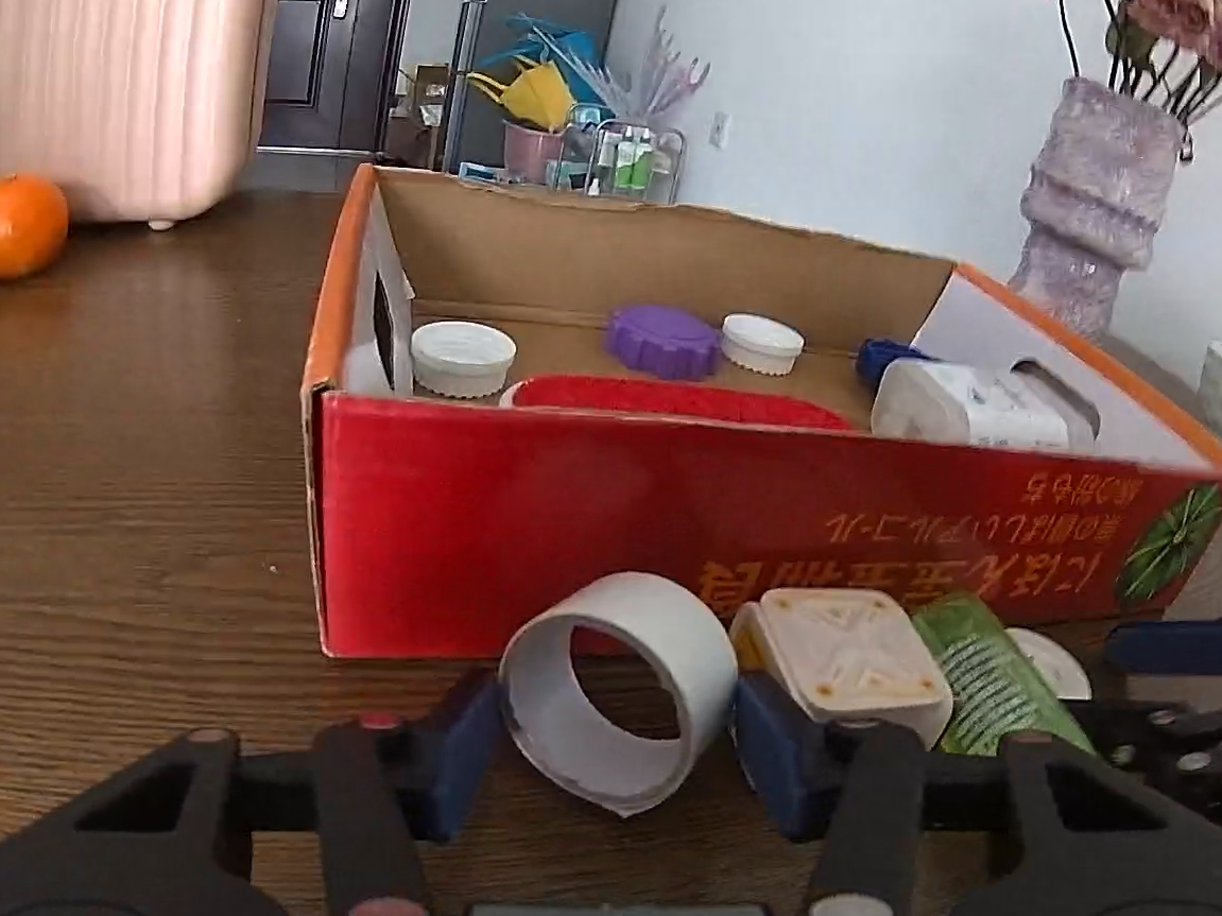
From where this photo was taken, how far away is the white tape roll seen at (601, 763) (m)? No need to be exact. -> 0.15 meters
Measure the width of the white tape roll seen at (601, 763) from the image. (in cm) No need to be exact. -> 4 centimeters
